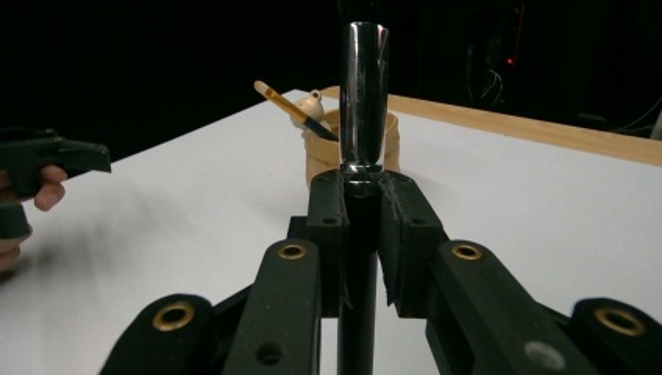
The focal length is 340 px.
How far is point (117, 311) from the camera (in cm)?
24.8
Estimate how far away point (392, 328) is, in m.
0.202
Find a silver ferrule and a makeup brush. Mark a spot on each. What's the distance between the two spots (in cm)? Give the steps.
Silver ferrule: at (364, 72), depth ≈ 8.0 cm
Makeup brush: at (325, 132), depth ≈ 25.8 cm
Gap in the image plane ≈ 1.9 cm
Depth gap = 25.8 - 8.0 = 17.8 cm
Total distance = sqrt(gap in the image plane^2 + depth gap^2) = sqrt(1.9^2 + 17.8^2) = 17.9 cm
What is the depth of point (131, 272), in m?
0.282
